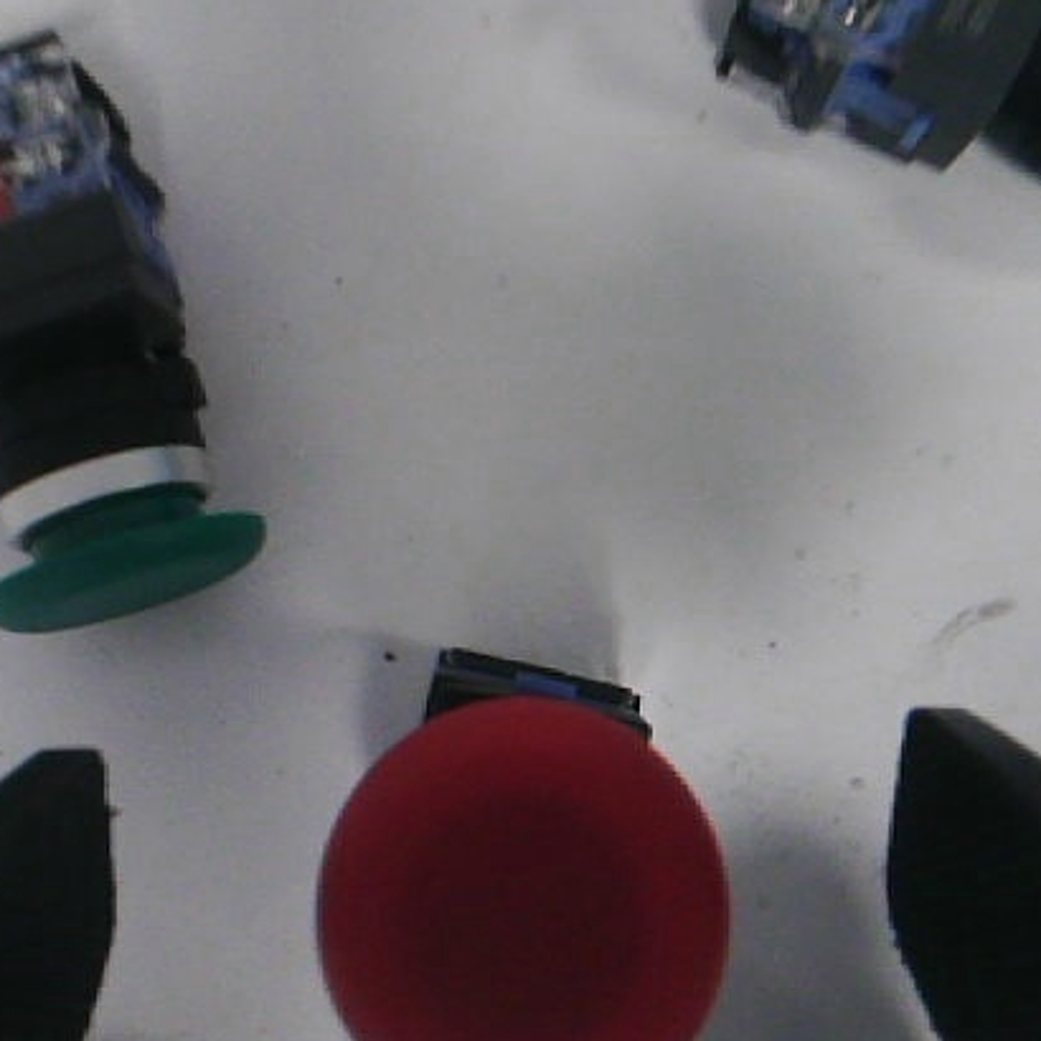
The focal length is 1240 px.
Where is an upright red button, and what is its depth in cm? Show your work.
Position in the image: (524, 935)
Edge pixels: (327, 852), (727, 948)
Apparent size = √((727 - 327)² + (948 - 852)²) = 411 px
True size ≈ 3.9 cm
Distance = focal length × true size / apparent size = 1240 × 3.9 / 411 = 11.8 cm
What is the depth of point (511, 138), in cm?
20.2
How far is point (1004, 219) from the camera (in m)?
0.204
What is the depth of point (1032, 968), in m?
0.084
